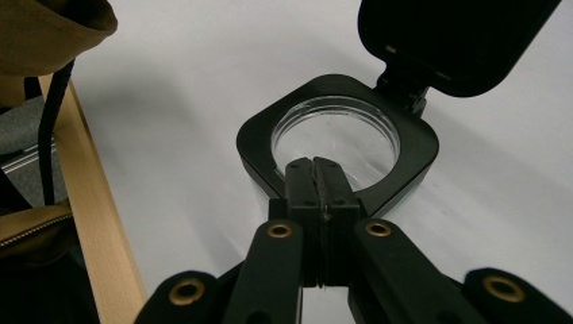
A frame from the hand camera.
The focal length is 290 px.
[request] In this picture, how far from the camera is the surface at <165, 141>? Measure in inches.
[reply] 9.8 in
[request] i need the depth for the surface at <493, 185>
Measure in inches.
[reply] 7.9 in
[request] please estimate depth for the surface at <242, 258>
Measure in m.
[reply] 0.184 m
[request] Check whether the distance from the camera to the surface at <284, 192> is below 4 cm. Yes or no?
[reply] No
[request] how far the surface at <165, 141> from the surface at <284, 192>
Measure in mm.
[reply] 184 mm
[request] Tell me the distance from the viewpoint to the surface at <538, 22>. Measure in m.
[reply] 0.101 m
